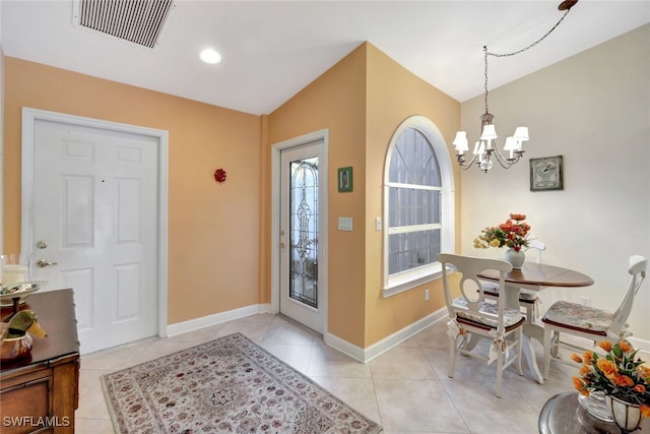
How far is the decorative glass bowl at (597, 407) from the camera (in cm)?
102.5
